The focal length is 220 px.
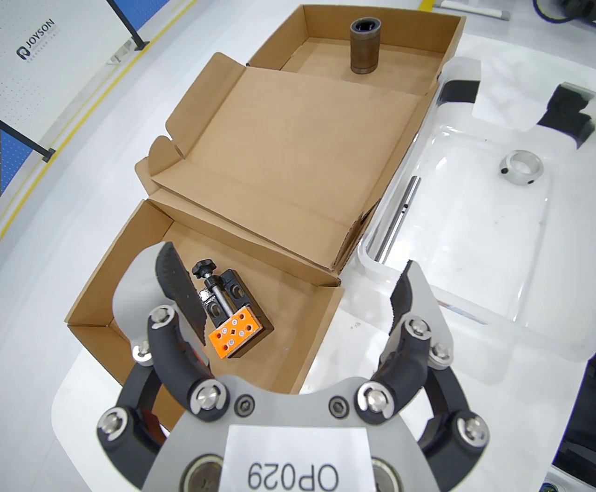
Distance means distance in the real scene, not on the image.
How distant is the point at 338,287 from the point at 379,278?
0.086 metres

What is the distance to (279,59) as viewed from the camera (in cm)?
44.5

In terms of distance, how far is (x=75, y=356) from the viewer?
3.738 ft

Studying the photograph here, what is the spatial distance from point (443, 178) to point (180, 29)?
2.934 m

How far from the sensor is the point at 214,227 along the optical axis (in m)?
0.294

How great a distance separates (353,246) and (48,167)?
2692 mm

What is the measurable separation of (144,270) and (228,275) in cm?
22.1

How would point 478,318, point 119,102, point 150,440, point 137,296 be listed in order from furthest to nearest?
point 119,102 > point 478,318 > point 137,296 > point 150,440

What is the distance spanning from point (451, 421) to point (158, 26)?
339.6 cm

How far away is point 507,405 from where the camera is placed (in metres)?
0.212

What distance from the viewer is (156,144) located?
0.333 metres

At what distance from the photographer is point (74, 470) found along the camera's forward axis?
35.4 cm

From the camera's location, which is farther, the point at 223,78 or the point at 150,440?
the point at 223,78

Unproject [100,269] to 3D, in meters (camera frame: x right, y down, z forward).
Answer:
(-0.271, 0.029, 0.311)

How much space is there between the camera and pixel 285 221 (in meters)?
0.274

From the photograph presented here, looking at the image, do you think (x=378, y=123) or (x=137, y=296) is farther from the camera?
(x=378, y=123)

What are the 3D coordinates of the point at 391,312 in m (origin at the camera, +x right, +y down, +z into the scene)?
(0.125, 0.076, 0.268)

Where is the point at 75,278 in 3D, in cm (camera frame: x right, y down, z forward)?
(-130.8, 17.6, 130.1)

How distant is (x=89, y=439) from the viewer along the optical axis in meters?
0.297

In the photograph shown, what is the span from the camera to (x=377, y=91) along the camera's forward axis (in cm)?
30.6

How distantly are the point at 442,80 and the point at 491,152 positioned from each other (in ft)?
0.428

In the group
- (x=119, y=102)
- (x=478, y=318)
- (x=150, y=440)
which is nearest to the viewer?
(x=150, y=440)

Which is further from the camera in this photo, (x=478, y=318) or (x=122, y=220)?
(x=122, y=220)
